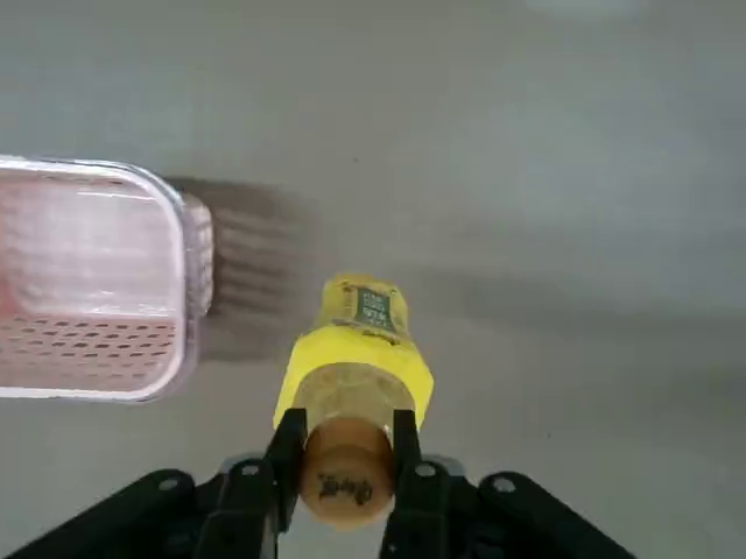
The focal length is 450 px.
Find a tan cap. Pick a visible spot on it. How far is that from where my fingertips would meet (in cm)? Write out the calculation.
Where the fingertips would meet: pixel (351, 432), depth ≈ 15.6 cm
Tan cap: pixel (347, 462), depth ≈ 13.4 cm
Ahead = object depth - fingertip depth = 13.4 - 15.6 = -2.2 cm
Right of the fingertips ≈ 0.0 cm
Down from the fingertips ≈ 0.2 cm
Straight-line distance = sqrt(ahead^2 + right^2 + down^2) = sqrt((-2.2)^2 + 0.0^2 + 0.2^2) = 2.2 cm
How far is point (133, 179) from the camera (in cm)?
34.5
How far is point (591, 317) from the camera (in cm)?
59.0
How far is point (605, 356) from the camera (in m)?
0.604
